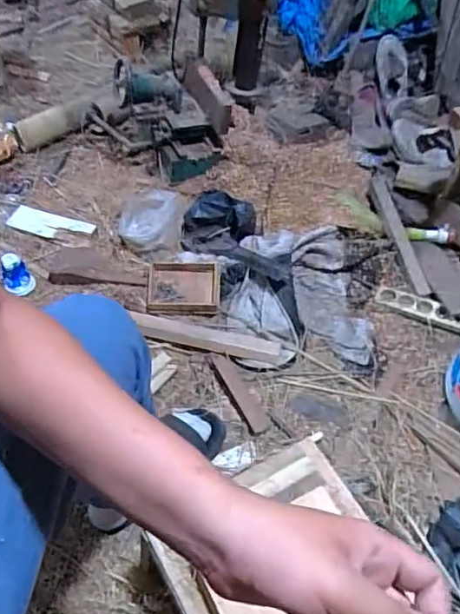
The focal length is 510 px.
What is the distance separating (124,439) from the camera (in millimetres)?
322

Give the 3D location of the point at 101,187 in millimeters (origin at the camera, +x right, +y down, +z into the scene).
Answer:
(-344, -319, 1378)

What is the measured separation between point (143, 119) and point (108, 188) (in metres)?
0.20

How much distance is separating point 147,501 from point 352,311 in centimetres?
94.4

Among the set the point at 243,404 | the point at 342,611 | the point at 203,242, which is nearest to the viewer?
the point at 342,611

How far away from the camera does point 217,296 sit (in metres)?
1.12

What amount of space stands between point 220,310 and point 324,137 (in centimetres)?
76.4

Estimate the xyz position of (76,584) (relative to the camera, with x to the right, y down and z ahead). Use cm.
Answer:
(-24.7, 44.8, 78.3)

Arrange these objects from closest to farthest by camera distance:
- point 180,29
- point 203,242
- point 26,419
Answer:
point 26,419 < point 203,242 < point 180,29

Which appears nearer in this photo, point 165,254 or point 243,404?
point 243,404

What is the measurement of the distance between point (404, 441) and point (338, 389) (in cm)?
16.4

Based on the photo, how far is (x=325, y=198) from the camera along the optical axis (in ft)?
4.55

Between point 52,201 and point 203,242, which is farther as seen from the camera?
point 52,201

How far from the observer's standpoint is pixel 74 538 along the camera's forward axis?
83.7 cm

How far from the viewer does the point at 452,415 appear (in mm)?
1066

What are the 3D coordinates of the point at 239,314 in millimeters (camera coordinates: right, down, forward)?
(21, 19, 1117)

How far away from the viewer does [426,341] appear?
1.21m

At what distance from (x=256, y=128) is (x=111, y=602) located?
3.718ft

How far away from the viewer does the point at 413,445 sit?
1029 mm

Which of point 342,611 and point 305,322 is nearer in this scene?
point 342,611

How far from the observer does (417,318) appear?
1234 mm

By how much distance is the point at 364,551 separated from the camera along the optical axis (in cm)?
28.8
